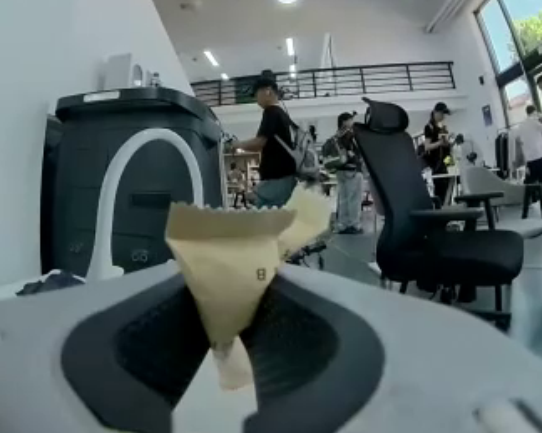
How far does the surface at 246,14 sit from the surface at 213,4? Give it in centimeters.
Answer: 90
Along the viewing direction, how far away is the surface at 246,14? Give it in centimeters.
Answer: 451
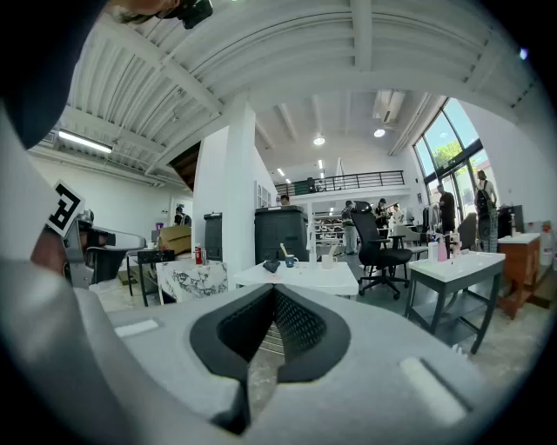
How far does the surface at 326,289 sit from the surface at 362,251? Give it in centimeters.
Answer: 111
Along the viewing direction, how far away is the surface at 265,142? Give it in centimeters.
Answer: 591
